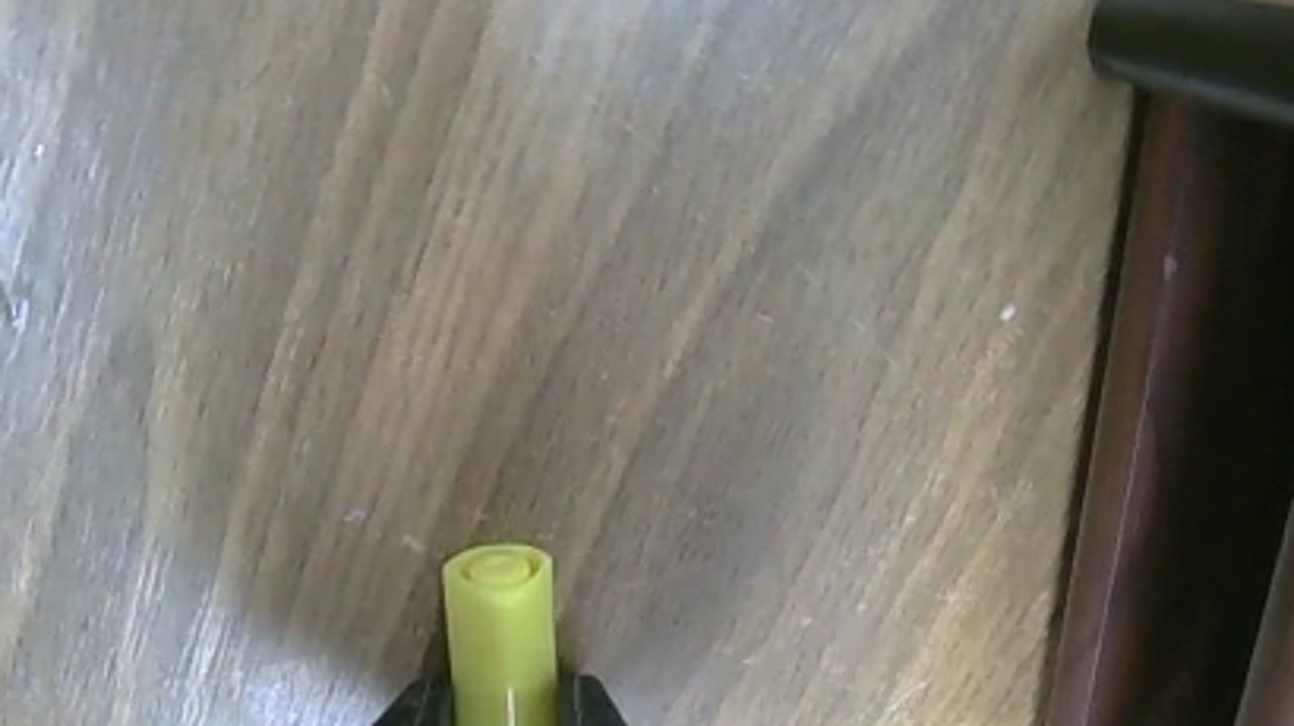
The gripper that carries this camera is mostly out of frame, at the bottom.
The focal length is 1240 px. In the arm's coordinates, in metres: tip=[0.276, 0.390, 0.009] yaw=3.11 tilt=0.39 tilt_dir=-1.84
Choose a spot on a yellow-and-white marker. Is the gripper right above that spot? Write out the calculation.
Yellow-and-white marker: pixel (493, 588)
Spot straight below the gripper: (497, 703)
Error right in the image: about -0.001 m
Error up in the image: about 0.019 m
Image right, in the arm's axes = (cos(yaw), sin(yaw)) = (cos(3.11), sin(3.11)) = (-1.000, 0.032)
Image up, in the arm's axes = (-sin(yaw), cos(yaw)) = (-0.032, -1.000)
Move = error right * image right + error up * image up = -0.001 * (-1.000, 0.032) + 0.019 * (-0.032, -1.000) = (0.000, -0.019) m
Goal = tip + move = (0.276, 0.390) + (0.000, -0.019) = (0.276, 0.371) m
Distance to move = sqrt(0.000^2 + (-0.019)^2) = 0.019 m
Lined up (within 0.02 m)? 0.019 < 0.02, so yes
